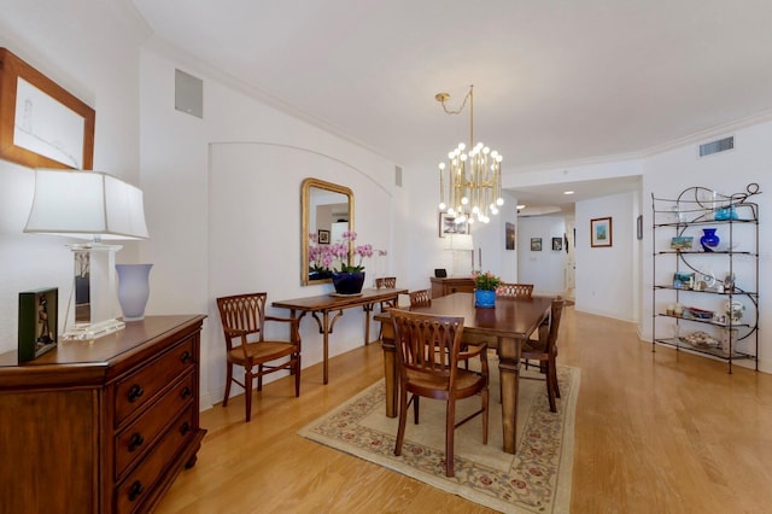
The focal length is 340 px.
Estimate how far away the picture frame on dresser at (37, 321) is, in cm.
116.3
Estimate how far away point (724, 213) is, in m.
3.854
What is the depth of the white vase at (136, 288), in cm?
178.2
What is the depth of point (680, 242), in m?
4.273
